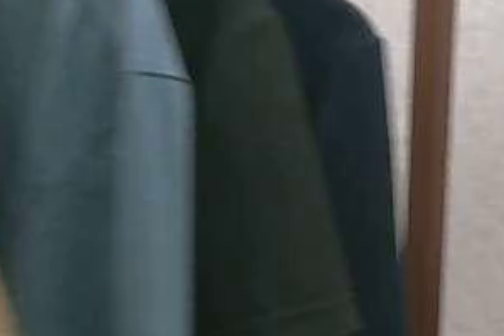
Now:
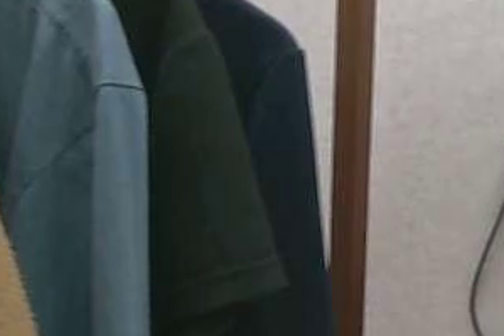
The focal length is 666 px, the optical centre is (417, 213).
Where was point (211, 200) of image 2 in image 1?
[268, 220]
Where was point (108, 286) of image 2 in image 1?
[136, 333]
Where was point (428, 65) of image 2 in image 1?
out of view
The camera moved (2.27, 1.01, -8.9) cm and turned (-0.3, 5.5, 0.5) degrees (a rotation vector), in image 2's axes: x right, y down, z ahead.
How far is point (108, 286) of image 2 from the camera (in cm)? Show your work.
In image 1: (136, 333)
Lens distortion: small
With the camera's turn undone = (136, 333) rotated by (0.3, -5.5, -0.5) degrees = (59, 338)
Shift in y = 338 - 286 = 52 px
Pixels from centre = 338 - 213 = 125 px
Depth = (focal length * move down - pixels from centre * move ahead) / shift = (666 * 1.01 - 125 * (-8.9)) / 52 = (672.66 - (-1112.5)) / 52 = 1785.16 / 52 = 34.3 cm
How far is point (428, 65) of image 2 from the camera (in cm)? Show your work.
In image 1: out of view, so can't triangulate
Depth ≈ 163.0 cm
